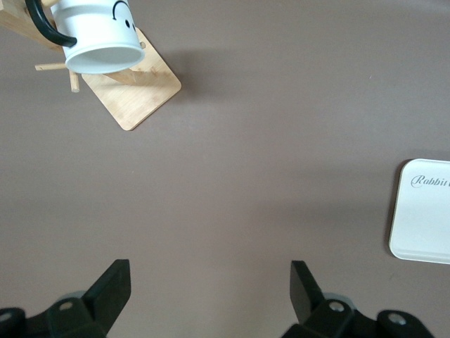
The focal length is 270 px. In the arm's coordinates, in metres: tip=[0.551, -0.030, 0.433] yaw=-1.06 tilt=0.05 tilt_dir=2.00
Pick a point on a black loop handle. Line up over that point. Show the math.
Black loop handle: at (43, 24)
Going straight down, the gripper lands at: (233, 183)
Offset right in the picture ≈ -0.175 m
Offset up in the picture ≈ 0.203 m
Picture right, in the arm's axes = (cos(yaw), sin(yaw)) = (cos(-1.06), sin(-1.06)) = (0.489, -0.872)
Picture up, in the arm's axes = (-sin(yaw), cos(yaw)) = (0.872, 0.489)
Move = offset right * picture right + offset up * picture up = -0.175 * (0.489, -0.872) + 0.203 * (0.872, 0.489) = (0.091, 0.252) m
Target = tip + move = (0.551, -0.030) + (0.091, 0.252) = (0.642, 0.222) m
Length of the move = sqrt(0.091^2 + 0.252^2) = 0.268 m
Already lined up (within 0.02 m)? 0.268 >= 0.02, so no
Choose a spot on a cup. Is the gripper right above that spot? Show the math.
Cup: at (95, 34)
Going straight down, the gripper lands at: (233, 183)
Offset right in the picture ≈ -0.134 m
Offset up in the picture ≈ 0.200 m
Picture right, in the arm's axes = (cos(yaw), sin(yaw)) = (cos(-1.06), sin(-1.06)) = (0.489, -0.872)
Picture up, in the arm's axes = (-sin(yaw), cos(yaw)) = (0.872, 0.489)
Move = offset right * picture right + offset up * picture up = -0.134 * (0.489, -0.872) + 0.200 * (0.872, 0.489) = (0.109, 0.215) m
Target = tip + move = (0.551, -0.030) + (0.109, 0.215) = (0.660, 0.185) m
Length of the move = sqrt(0.109^2 + 0.215^2) = 0.241 m
Lined up (within 0.02 m)? 0.241 >= 0.02, so no
